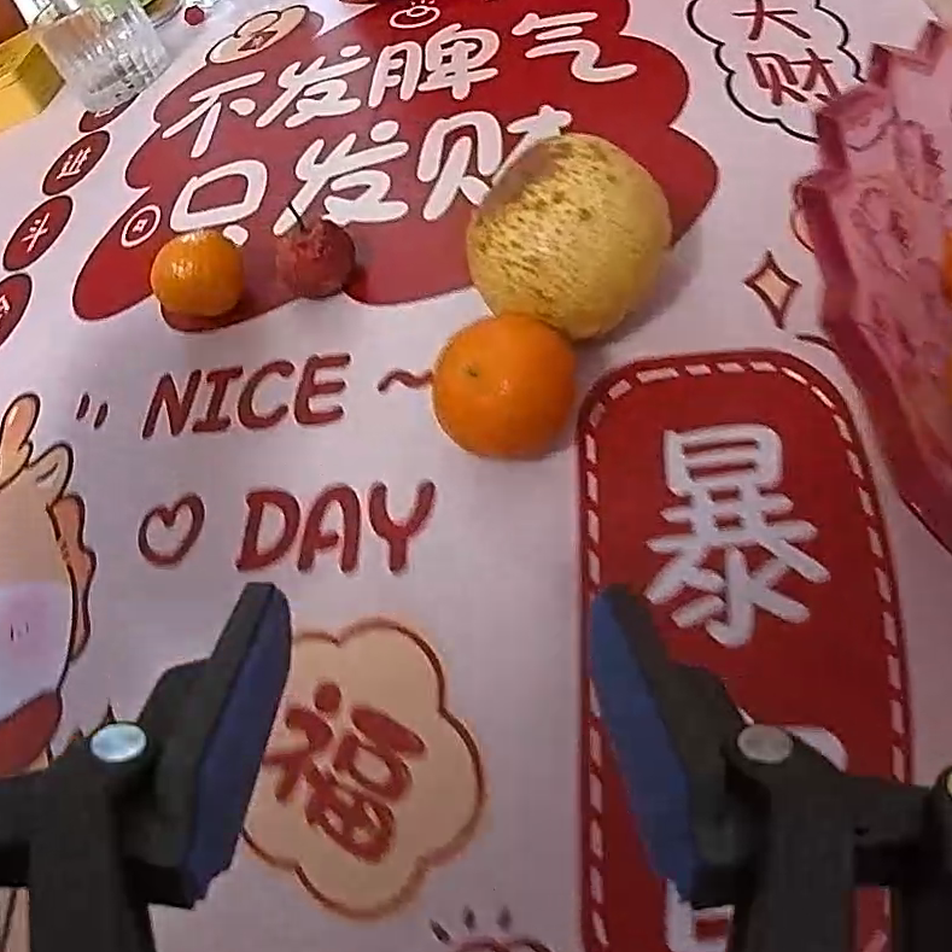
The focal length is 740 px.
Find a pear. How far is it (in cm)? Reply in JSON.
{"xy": [571, 232], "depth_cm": 21.5}
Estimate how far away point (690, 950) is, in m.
0.147
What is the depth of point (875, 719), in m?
0.165
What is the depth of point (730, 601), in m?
0.196
